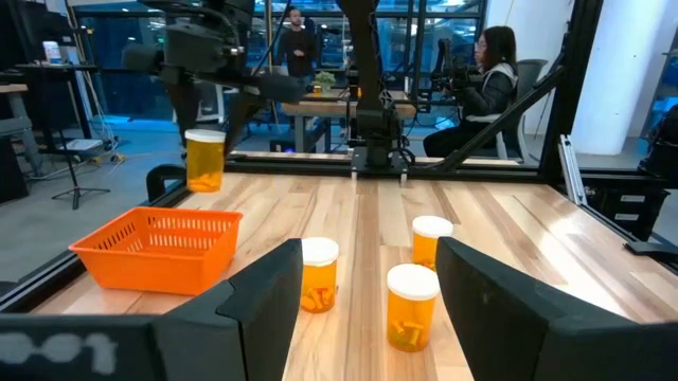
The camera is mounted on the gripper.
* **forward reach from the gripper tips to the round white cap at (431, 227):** 0.254 meters
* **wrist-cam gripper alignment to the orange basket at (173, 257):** 0.185 meters left, 0.126 meters down
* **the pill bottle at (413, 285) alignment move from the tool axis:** 0.049 meters right, 0.113 meters down
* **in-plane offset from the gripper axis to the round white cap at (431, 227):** 0.090 meters right, 0.111 meters down
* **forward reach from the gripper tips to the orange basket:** 0.211 meters
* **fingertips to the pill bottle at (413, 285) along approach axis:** 0.147 meters
